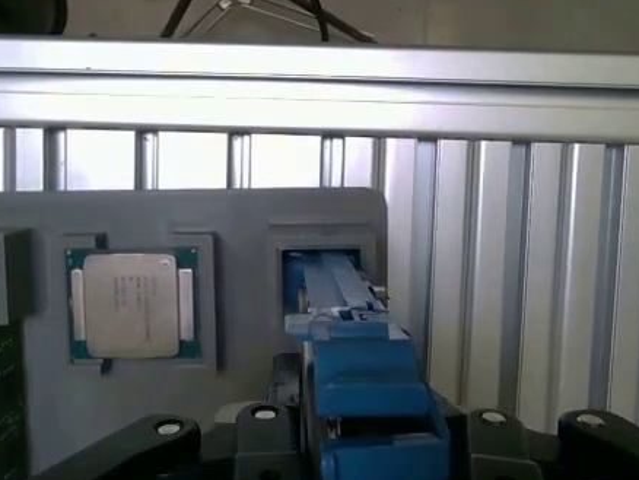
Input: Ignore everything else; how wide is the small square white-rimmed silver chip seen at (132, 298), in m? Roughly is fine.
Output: 0.04 m.
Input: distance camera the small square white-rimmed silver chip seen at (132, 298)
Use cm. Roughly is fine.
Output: 23 cm.
